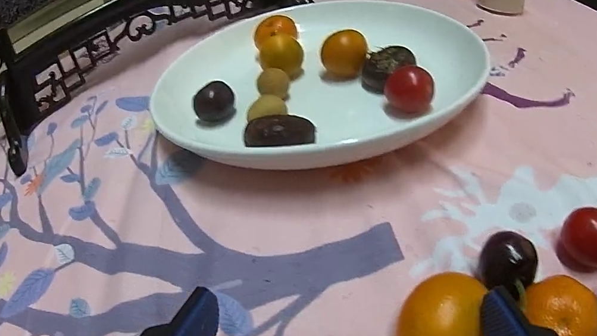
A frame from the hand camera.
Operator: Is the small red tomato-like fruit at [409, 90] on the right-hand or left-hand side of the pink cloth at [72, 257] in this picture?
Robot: right
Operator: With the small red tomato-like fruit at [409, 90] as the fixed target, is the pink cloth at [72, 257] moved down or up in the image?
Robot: up
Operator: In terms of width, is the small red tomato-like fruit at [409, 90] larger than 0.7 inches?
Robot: yes
